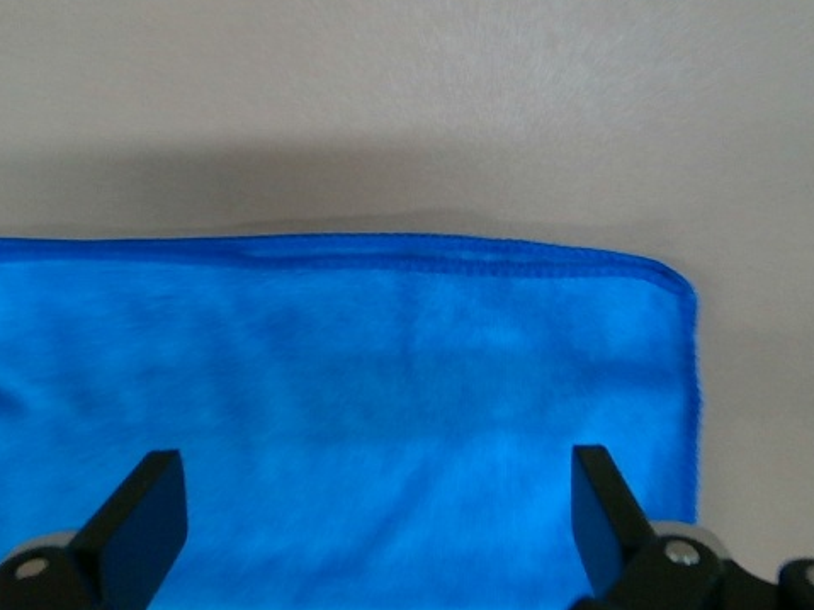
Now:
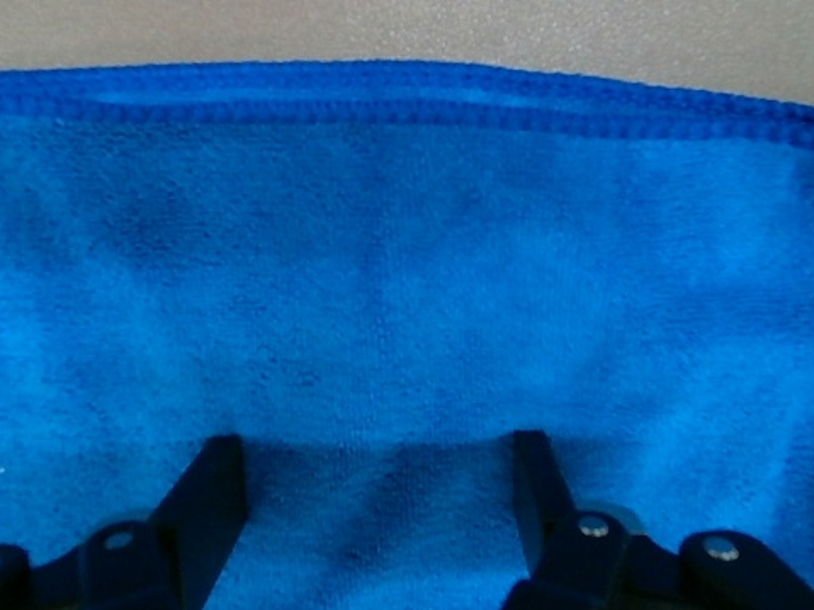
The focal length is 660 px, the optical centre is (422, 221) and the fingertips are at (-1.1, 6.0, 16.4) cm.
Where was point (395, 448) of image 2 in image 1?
[420, 454]
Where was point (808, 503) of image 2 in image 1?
[663, 488]
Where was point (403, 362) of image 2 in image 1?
[424, 404]
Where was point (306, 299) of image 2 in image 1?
[367, 368]
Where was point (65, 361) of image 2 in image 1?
[226, 403]
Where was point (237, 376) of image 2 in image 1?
[325, 413]
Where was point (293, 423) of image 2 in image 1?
[358, 439]
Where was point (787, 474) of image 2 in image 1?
[652, 471]
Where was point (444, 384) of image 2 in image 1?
[448, 417]
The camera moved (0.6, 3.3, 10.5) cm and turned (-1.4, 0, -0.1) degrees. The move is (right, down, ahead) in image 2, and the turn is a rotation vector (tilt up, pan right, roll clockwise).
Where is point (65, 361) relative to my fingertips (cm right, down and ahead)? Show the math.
Same point in image 1: (226, 403)
Lens distortion: small
Without the rotation = (226, 403) rotated by (1.4, 0, 0.1) degrees = (227, 385)
Disparity in x = 227 - 65 = 162 px
Pixels from centre = 227 - 422 = -195 px
Depth = (focal length * move right - pixels from centre * move ahead) / disparity = (660 * 0.6 - (-195) * 10.5) / 162 = (396 - (-2047.5)) / 162 = 2443.5 / 162 = 15.1 cm
Right of the camera = (x - centre x) * depth / focal length = (65 - 422) * 15.1 / 660 = -8.2 cm
Down from the camera = (y - centre y) * depth / focal length = (361 - 221) * 15.1 / 660 = 3.2 cm
From the fingertips = (right, down, depth) - fingertips = (-8.2, 3.2, 15.1) - (-1.1, 6.0, 16.4) = (-7.1, -2.8, -1.3) cm
Between the fingers? no
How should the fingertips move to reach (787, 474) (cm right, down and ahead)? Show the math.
Same point in image 1: (652, 471)
Lens distortion: small
Without the rotation = (652, 471) rotated by (1.4, 0, 0.1) degrees = (650, 453)
Disparity in x = 650 - 787 = -137 px
Pixels from centre = 650 - 422 = 228 px
Depth = (focal length * move right - pixels from centre * move ahead) / disparity = (660 * 0.6 - 228 * 10.5) / (-137) = (396 - 2394) / (-137) = -1998 / (-137) = 14.6 cm
Right of the camera = (x - centre x) * depth / focal length = (787 - 422) * 14.6 / 660 = 8.1 cm
Down from the camera = (y - centre y) * depth / focal length = (474 - 221) * 14.6 / 660 = 5.6 cm
From the fingertips = (right, down, depth) - fingertips = (8.1, 5.6, 14.6) - (-1.1, 6.0, 16.4) = (9.2, -0.4, -1.8) cm
Between the fingers? no
